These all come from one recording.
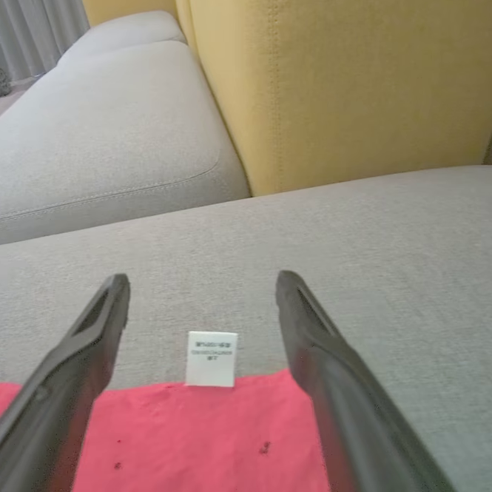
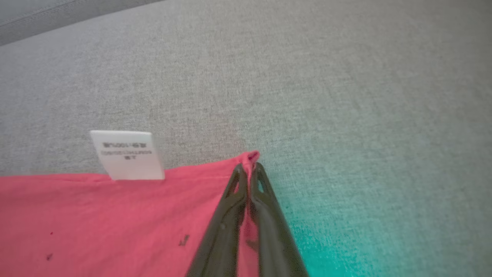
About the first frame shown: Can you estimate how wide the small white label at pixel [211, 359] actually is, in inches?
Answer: ~1.1 in
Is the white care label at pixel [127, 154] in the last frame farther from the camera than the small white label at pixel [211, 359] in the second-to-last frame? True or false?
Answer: False
